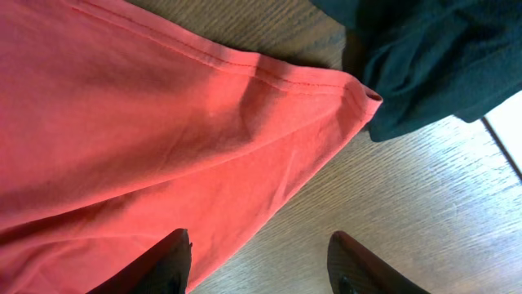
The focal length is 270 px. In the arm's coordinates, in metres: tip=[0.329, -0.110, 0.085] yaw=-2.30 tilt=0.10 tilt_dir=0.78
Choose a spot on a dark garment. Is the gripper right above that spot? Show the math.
Dark garment: pixel (443, 68)
Spot straight below the gripper: (272, 144)
Error right in the picture ≈ 0.092 m
Error up in the picture ≈ 0.051 m
Picture right, in the arm's axes = (cos(yaw), sin(yaw)) = (cos(-2.30), sin(-2.30)) = (-0.666, -0.746)
Picture up, in the arm's axes = (-sin(yaw), cos(yaw)) = (0.746, -0.666)
Move = error right × picture right + error up × picture up = 0.092 × (-0.666, -0.746) + 0.051 × (0.746, -0.666) = (-0.023, -0.103) m
Target = tip + move = (0.329, -0.110) + (-0.023, -0.103) = (0.306, -0.213) m
Length of the move = √((-0.023)² + (-0.103)²) = 0.106 m
Lined up (within 0.02 m)? 0.106 ≥ 0.02, so no
